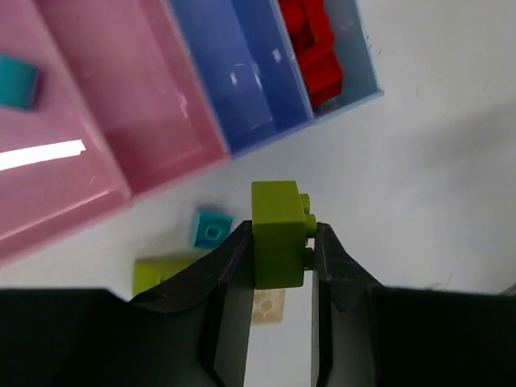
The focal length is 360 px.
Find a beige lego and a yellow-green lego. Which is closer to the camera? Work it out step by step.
Beige lego: pixel (268, 306), depth ≈ 28.9 cm
Yellow-green lego: pixel (278, 233), depth ≈ 12.9 cm
Depths: 12.9 < 28.9
Closer to the camera: yellow-green lego
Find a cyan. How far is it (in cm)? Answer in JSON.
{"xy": [213, 228], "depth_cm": 32.1}
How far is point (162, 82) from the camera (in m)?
0.299
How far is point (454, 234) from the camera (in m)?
0.495
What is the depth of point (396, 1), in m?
0.397
